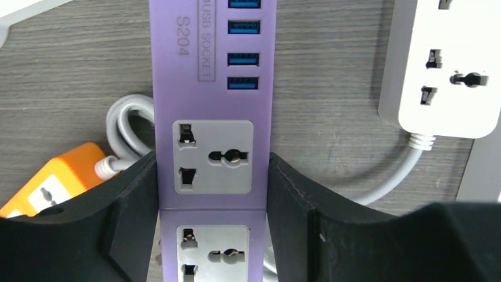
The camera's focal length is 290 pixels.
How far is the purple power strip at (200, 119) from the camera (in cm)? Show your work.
True size ~ 4.7 cm
Edge pixels: (153, 119), (271, 119)
Size in pixels = 271 - 153 = 118 px
Distance from the camera = focal length * true size / size in pixels = 290 * 4.7 / 118 = 11.6 cm
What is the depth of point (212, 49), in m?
0.109
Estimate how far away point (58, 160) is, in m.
0.181
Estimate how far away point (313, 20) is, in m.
0.189
